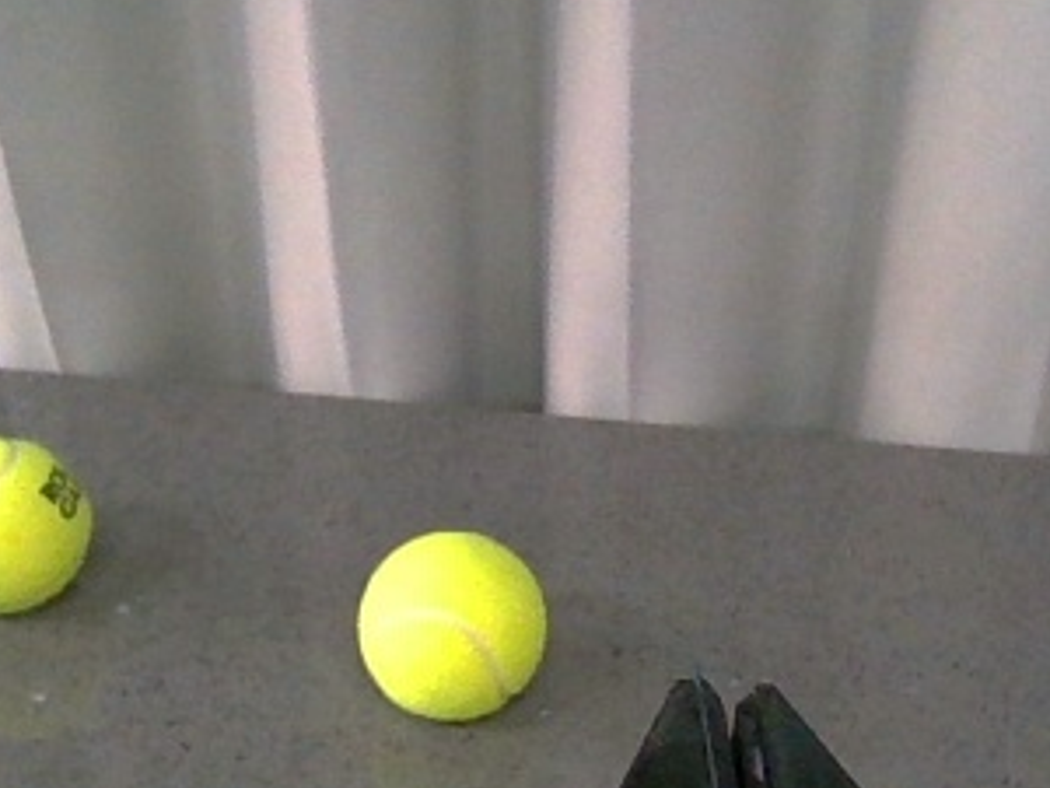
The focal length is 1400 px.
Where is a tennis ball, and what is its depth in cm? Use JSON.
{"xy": [453, 621], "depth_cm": 48.7}
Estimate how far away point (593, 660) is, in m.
0.548
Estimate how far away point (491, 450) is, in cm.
68.7
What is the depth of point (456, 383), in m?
0.738
